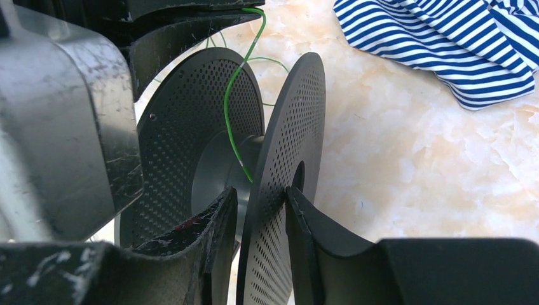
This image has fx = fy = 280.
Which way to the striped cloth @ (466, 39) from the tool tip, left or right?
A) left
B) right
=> B
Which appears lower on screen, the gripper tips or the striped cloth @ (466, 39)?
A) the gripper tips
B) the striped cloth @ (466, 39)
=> A
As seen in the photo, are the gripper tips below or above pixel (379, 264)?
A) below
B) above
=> B
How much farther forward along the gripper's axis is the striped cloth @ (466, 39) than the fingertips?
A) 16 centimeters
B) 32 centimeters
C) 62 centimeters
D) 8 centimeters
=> A
